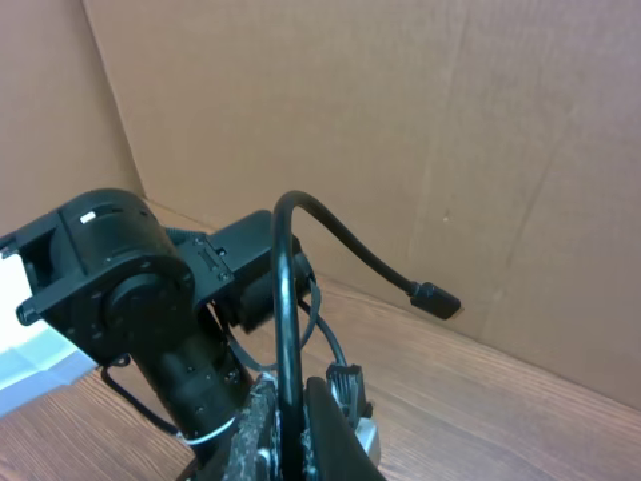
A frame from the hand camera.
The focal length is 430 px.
Q1. Range to the spot at pixel (0, 52)?
A1. about 73.8 centimeters

Q2. Looking from the camera, how much further away is the spot at pixel (148, 152) than the spot at pixel (601, 132)?
A2. about 47.5 centimeters

Q3. I need to know: is the spot at pixel (568, 94) over 30 centimeters from the camera? Answer yes or no.
A3. yes

Q4. If you measured straight from the spot at pixel (638, 250) to the spot at pixel (601, 132) with a ruler, what would you get?
A4. about 15.5 centimeters

Q5. Who's closer to the camera, the spot at pixel (638, 250) or the spot at pixel (96, 421)?
A5. the spot at pixel (638, 250)

